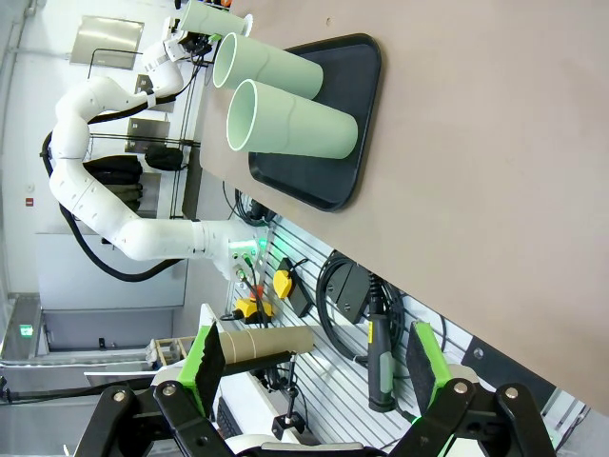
Query: What's the distance to the spot at pixel [163, 292] from the camera position in meters?
Result: 4.336 m
Query: Report the depth value at the spot at pixel [123, 175]. Use meters.
Result: 3.534 m
Query: The spot at pixel [107, 300] to the spot at pixel [337, 355], how far in meters?
Result: 4.270 m
Query: Which object has the greater depth, the spot at pixel [546, 385] or the spot at pixel [274, 292]?
Result: the spot at pixel [274, 292]
Query: How much distance separates the camera from the spot at pixel [439, 424] in meters?
Result: 0.079 m
